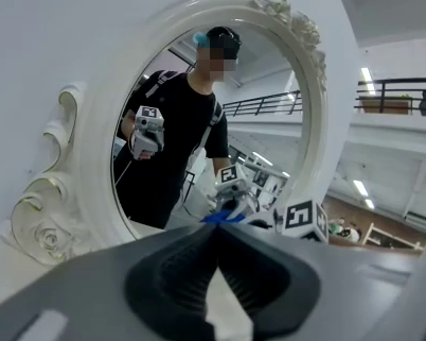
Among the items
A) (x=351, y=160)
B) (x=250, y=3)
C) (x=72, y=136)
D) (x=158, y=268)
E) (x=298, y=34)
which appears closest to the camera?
(x=158, y=268)

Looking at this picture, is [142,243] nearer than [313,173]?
Yes

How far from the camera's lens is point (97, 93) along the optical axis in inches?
6.68

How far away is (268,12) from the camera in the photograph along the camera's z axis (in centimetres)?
22.2

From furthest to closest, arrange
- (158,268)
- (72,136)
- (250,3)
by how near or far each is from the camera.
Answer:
1. (250,3)
2. (72,136)
3. (158,268)

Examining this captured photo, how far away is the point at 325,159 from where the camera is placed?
1.609 ft

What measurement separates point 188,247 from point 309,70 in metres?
0.464

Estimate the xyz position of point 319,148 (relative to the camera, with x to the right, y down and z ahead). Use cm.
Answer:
(29.7, -5.4, 39.5)

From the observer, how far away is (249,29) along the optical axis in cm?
26.1

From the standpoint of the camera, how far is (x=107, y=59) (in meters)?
0.166

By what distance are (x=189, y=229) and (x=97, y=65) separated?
9.59 inches

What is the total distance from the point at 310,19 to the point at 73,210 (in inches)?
24.31

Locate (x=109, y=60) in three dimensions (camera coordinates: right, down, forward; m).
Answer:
(-0.146, -0.148, 0.166)

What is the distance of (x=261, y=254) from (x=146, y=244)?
0.190 feet

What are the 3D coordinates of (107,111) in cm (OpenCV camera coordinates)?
(-14.6, -7.7, 18.5)

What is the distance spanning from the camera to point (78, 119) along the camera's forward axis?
0.168 meters

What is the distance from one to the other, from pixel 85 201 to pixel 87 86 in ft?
0.543

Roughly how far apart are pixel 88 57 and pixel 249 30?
0.321m

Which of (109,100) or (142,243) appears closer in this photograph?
(142,243)

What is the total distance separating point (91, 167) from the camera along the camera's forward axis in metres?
0.196

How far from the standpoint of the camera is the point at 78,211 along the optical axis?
0.207 m

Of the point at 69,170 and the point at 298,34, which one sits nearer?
the point at 69,170

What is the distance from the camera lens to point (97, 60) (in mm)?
164
